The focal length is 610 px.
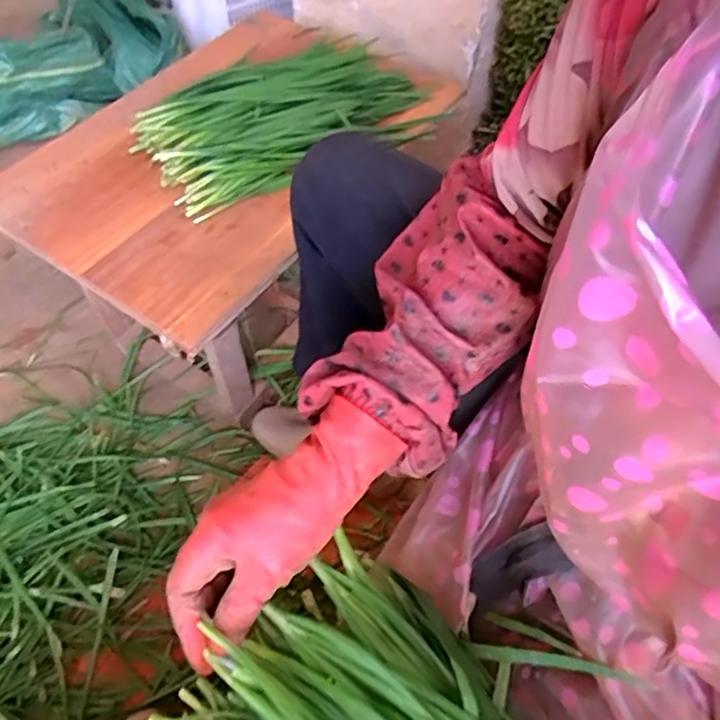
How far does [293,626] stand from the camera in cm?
36.5

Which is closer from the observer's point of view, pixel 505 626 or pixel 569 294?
pixel 569 294

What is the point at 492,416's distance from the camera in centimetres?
45.7

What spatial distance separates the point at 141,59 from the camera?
1090mm

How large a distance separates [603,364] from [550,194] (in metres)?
0.162

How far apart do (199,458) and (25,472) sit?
0.225 metres

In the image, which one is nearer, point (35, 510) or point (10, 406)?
point (35, 510)

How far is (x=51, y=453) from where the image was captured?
0.842 meters

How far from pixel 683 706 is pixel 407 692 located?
14.6 cm

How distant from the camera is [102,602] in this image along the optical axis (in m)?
0.713

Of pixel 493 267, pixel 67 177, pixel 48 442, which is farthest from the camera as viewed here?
pixel 48 442

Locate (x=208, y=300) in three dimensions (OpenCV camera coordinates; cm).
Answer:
(-15.9, -6.2, 64.4)

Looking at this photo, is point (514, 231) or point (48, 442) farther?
point (48, 442)

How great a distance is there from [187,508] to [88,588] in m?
0.151

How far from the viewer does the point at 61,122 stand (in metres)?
1.188

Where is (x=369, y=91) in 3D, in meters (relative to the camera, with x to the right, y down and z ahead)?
(0.012, -0.360, 0.823)

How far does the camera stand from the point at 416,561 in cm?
44.0

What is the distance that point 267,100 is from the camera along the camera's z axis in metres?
0.752

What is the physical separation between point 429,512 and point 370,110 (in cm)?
55.8

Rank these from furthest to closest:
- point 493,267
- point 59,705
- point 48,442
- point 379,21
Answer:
point 379,21
point 48,442
point 59,705
point 493,267

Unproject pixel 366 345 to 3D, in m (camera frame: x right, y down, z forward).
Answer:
(0.004, -0.009, 0.394)

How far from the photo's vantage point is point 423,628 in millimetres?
383

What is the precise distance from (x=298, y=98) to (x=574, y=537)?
25.32 inches
